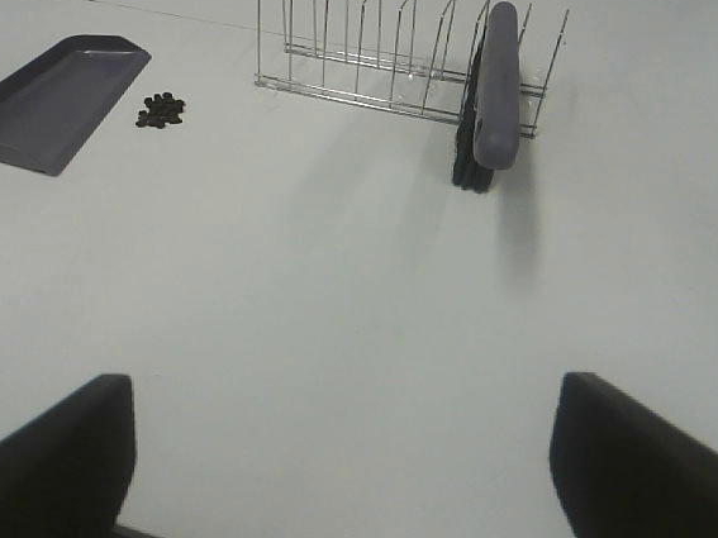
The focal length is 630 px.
farther one between point 711,493 and point 304,123: point 304,123
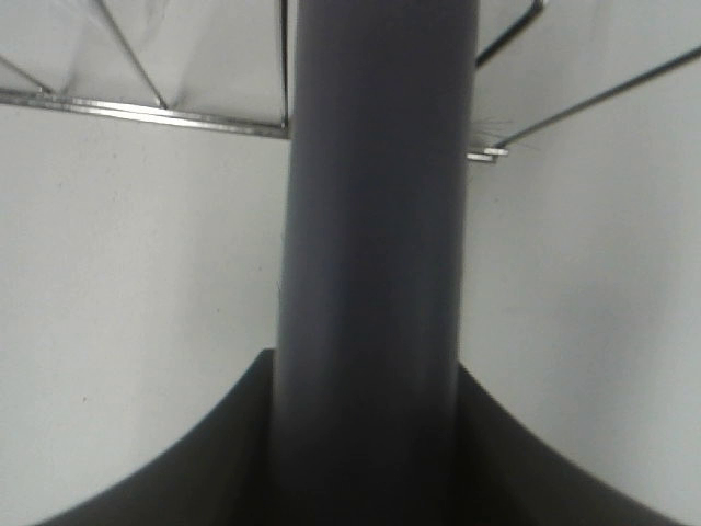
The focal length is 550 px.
farther one between point 127,71 and point 185,510: point 127,71
